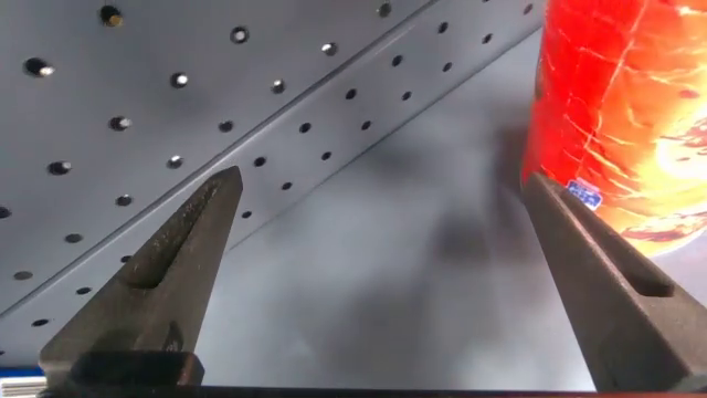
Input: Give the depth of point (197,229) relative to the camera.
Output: 9.5 cm
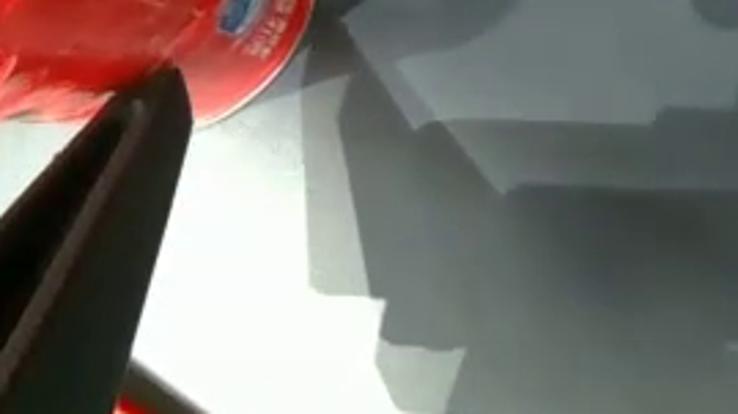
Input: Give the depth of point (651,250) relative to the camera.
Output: 18.2 cm
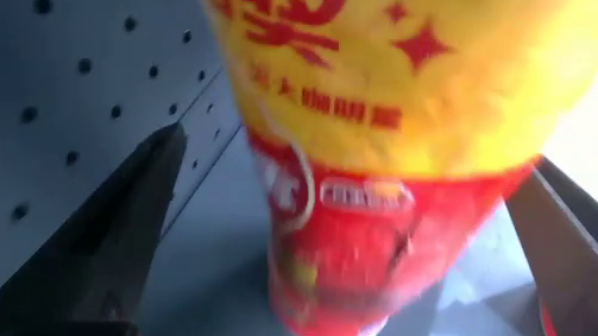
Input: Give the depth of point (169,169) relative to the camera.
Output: 11.6 cm
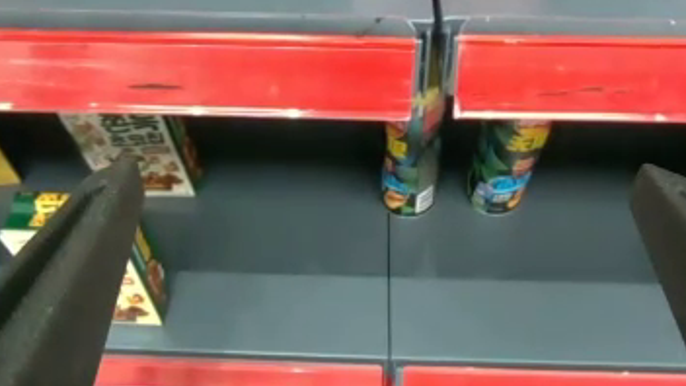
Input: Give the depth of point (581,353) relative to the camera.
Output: 64.8 cm
